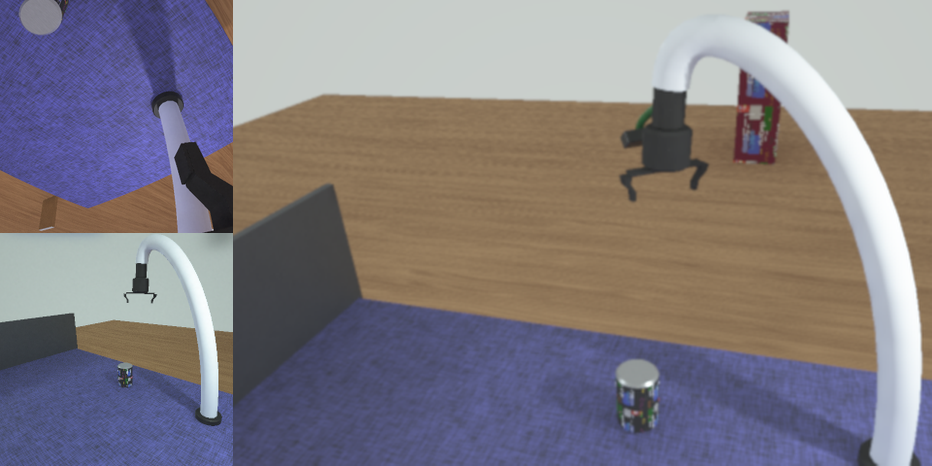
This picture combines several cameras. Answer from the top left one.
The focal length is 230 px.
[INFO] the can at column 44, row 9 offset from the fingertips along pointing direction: 11.8 inches
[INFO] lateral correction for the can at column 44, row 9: Left
